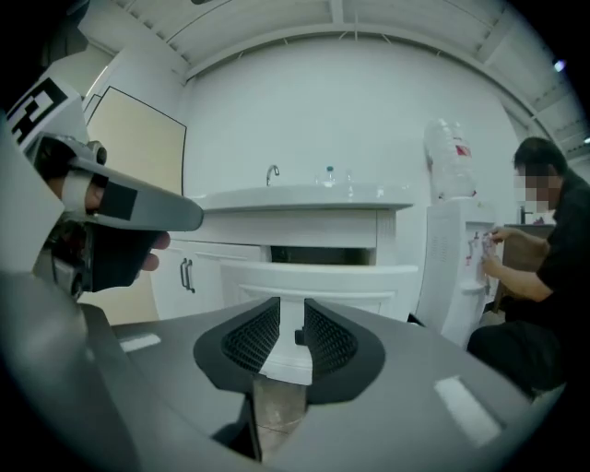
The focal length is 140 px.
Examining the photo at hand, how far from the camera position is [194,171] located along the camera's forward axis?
1.024m

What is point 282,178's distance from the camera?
838 mm

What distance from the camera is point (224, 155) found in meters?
0.943

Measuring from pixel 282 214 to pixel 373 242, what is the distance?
23.9cm

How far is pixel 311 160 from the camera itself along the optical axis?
0.794 m

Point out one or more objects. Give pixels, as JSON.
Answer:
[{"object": "water dispenser", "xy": [451, 268]}]

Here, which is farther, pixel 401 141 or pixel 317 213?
pixel 401 141

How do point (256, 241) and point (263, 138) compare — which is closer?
point (256, 241)

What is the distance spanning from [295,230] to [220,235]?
233 millimetres

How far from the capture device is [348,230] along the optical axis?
1.066 feet

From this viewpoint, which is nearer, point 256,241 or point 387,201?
point 387,201

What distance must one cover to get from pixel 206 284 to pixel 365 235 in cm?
50.4

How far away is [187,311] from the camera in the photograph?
44.7 centimetres

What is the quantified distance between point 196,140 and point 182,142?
218 millimetres

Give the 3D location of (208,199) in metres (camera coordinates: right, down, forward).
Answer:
(-0.240, -0.095, 0.345)

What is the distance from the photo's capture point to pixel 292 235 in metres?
0.353

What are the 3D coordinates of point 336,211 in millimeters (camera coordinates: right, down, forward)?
(101, -54, 328)

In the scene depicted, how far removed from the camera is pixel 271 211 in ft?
1.183
